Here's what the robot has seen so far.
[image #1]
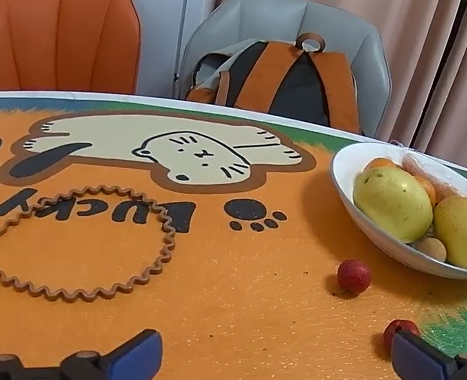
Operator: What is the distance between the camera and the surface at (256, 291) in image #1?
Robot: Roughly 0.249 metres.
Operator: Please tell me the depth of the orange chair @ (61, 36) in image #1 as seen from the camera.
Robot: About 0.898 metres.
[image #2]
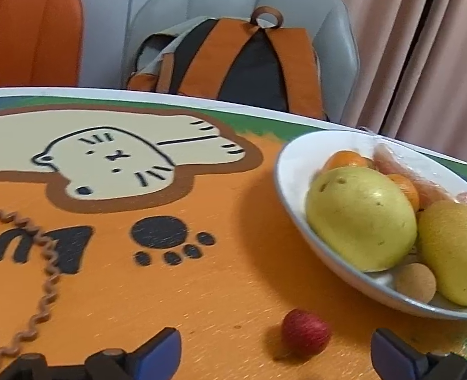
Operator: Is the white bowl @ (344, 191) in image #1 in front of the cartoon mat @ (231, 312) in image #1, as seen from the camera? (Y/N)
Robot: N
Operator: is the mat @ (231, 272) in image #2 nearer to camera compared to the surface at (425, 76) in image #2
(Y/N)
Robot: Y
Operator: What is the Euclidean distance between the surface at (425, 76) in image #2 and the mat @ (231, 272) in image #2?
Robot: approx 1.572 metres
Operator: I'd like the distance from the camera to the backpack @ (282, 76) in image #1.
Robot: Somewhere near 0.745 metres.
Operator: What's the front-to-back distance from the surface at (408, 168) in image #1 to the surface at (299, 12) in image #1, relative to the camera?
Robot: Just about 0.483 metres.
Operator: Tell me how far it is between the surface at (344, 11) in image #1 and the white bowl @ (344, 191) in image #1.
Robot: 0.720 metres or so.
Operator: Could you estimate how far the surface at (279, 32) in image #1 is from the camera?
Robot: Approximately 0.846 metres.
